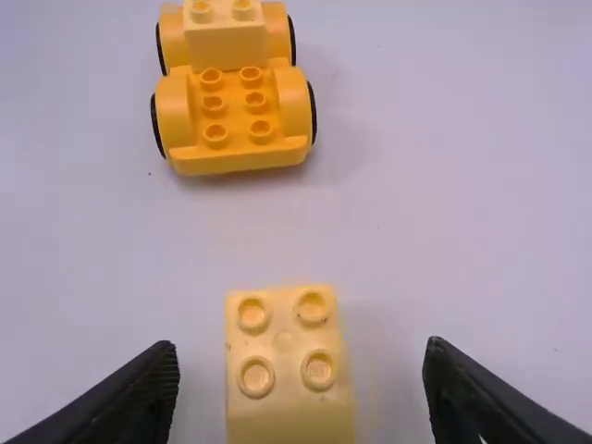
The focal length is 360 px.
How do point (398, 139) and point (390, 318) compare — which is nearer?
point (390, 318)

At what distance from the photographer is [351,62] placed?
0.195m

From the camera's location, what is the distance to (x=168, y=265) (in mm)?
129

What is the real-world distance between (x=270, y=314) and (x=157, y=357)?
0.095ft

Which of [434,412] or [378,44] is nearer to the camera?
[434,412]

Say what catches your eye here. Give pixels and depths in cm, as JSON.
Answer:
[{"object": "loose yellow four-stud lego block", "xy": [288, 371], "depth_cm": 8.9}, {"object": "pale yellow block", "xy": [227, 42], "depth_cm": 14.3}]

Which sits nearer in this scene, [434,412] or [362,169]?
[434,412]

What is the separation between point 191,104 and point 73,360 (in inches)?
3.72

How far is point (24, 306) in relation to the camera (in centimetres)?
12.0

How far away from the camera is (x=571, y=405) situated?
111 millimetres

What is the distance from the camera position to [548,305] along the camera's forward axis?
0.127 meters

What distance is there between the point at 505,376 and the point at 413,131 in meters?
0.108

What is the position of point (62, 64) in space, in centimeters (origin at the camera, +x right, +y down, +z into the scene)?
(-12.1, -8.3, 18.4)

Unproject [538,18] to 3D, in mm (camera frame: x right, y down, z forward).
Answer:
(152, -131, 227)

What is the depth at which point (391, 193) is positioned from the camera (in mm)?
150

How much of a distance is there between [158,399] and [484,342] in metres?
0.101

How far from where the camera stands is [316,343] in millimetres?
93

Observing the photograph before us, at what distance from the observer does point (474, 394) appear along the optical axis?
6.7 cm
